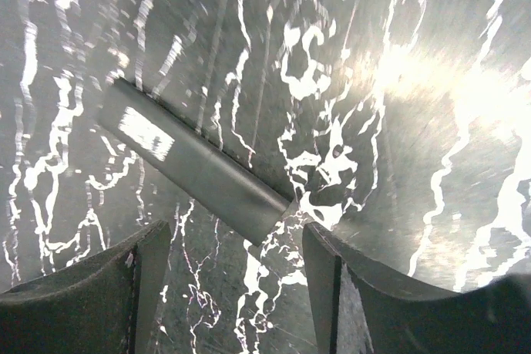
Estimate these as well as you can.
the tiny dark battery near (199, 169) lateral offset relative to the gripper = 2.6cm left.
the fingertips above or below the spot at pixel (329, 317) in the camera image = Above.
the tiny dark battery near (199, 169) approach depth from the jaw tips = 7.3cm.
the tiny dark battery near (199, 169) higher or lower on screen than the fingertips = Higher.
